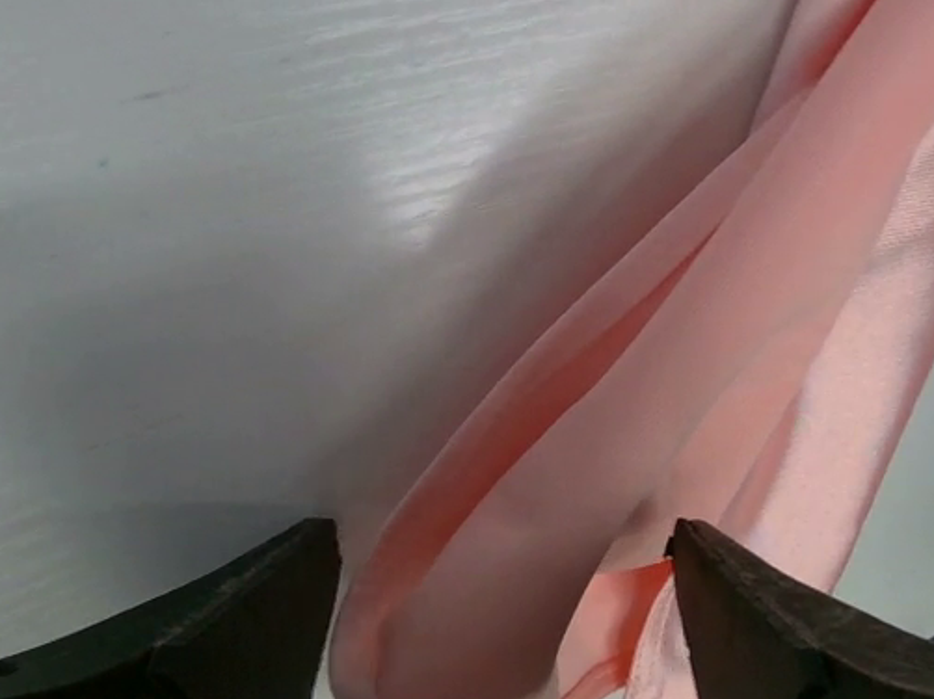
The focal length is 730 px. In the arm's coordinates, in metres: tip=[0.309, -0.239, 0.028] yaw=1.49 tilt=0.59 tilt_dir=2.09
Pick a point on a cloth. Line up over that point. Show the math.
Cloth: pixel (905, 106)
Going straight down, the gripper lands at: (503, 530)
Error right in the image: about 0.095 m
Error up in the image: about 0.073 m
Image right, in the arm's axes = (cos(yaw), sin(yaw)) = (cos(1.49), sin(1.49)) = (0.081, 0.997)
Image up, in the arm's axes = (-sin(yaw), cos(yaw)) = (-0.997, 0.081)
Move = error right * image right + error up * image up = 0.095 * (0.081, 0.997) + 0.073 * (-0.997, 0.081) = (-0.065, 0.101) m
Target = tip + move = (0.309, -0.239) + (-0.065, 0.101) = (0.244, -0.138) m
Length of the move = sqrt((-0.065)^2 + 0.101^2) = 0.120 m
Already lined up (within 0.02 m)? 0.120 >= 0.02, so no
